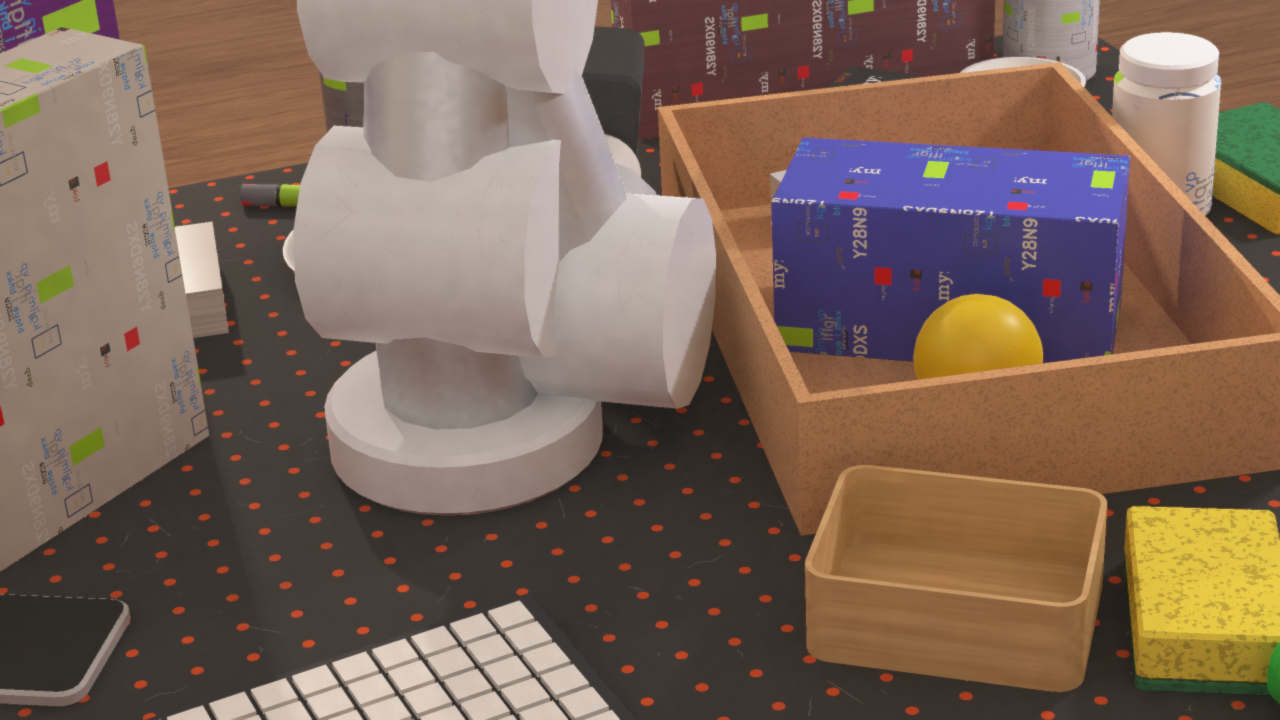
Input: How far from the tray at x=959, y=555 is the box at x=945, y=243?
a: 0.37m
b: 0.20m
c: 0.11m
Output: b: 0.20m
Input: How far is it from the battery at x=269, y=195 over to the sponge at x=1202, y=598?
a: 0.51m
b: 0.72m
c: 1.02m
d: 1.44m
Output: b: 0.72m
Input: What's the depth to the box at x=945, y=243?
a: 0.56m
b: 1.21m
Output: b: 1.21m
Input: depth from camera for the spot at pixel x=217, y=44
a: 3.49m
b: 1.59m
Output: a: 3.49m
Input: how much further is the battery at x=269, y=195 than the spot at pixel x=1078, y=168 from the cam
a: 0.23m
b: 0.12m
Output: a: 0.23m
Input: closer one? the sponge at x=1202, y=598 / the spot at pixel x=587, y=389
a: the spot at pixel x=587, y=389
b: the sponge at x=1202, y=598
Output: b: the sponge at x=1202, y=598
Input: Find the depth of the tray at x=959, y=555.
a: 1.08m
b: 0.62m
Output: a: 1.08m
